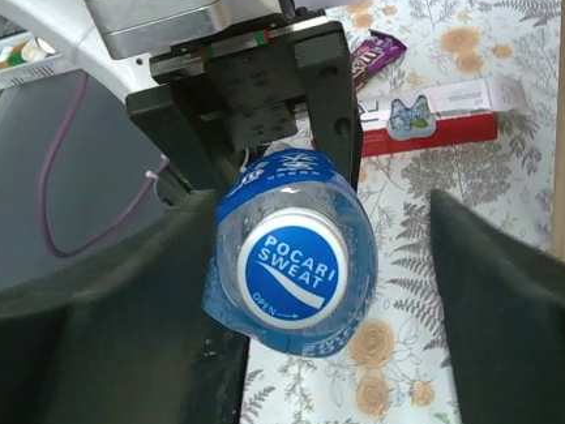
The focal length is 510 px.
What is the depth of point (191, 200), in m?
0.132
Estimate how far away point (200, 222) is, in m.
0.129
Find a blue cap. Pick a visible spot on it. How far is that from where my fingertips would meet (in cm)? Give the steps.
Where the fingertips would meet: pixel (321, 202), depth ≈ 14.9 cm
Blue cap: pixel (292, 266), depth ≈ 14.4 cm
Forward = object depth - fingertip depth = 14.4 - 14.9 = -0.5 cm
Right of the fingertips ≈ -0.8 cm
Down from the fingertips ≈ 1.8 cm
Total distance = √(forward² + right² + down²) = √((-0.5)² + (-0.8)² + 1.8²) = 2.0 cm
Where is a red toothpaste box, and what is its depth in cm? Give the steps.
Location: (446, 114)
Edge pixels: (439, 87), (447, 145)
Apparent size = √((447 - 439)² + (145 - 87)²) = 59 px
Physical size ≈ 6.0 cm
Depth = focal length × physical size / apparent size = 510 × 6.0 / 59 = 51.9 cm
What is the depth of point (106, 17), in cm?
16.0
